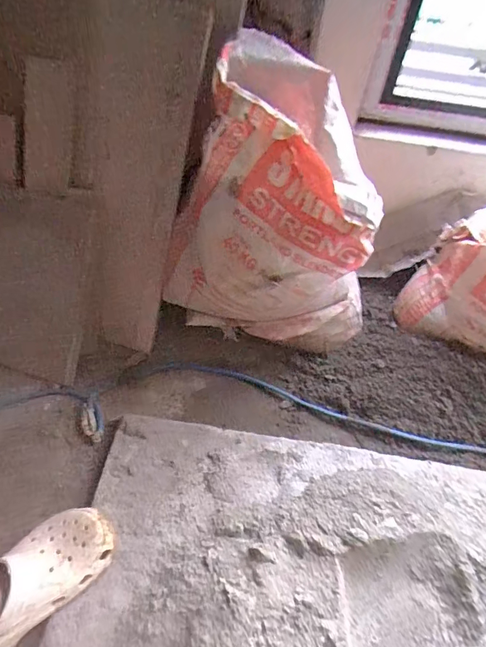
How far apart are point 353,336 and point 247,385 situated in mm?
240

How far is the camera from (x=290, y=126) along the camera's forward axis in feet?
1.820

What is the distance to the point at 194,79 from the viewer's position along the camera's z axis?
71.8cm

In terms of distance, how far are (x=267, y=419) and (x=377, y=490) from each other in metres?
0.225

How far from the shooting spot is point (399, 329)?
89.0 cm

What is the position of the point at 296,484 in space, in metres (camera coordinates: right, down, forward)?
(0.086, 0.260, 0.680)

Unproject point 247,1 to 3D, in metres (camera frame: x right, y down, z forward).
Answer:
(0.007, -0.466, 0.623)

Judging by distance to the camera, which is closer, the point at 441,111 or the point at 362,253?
the point at 362,253

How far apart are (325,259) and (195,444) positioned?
370mm

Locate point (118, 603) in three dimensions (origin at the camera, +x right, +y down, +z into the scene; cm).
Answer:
(-16.8, 38.0, 56.7)

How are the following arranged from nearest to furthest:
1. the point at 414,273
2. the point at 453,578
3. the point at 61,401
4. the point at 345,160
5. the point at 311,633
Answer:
the point at 311,633 < the point at 453,578 < the point at 345,160 < the point at 61,401 < the point at 414,273

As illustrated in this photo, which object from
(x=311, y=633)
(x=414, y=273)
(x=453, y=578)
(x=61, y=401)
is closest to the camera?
(x=311, y=633)

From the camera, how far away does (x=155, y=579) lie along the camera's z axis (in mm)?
581

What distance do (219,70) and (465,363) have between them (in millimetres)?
647

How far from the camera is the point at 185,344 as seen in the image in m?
0.827

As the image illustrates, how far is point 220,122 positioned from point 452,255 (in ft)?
1.703

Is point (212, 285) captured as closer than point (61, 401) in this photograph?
Yes

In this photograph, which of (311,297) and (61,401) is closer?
(311,297)

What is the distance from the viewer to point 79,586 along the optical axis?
553 mm

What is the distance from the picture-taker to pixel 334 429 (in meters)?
0.778

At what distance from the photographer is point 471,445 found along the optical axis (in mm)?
755

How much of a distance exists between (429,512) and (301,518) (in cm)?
19.7

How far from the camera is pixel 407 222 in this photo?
3.051 ft
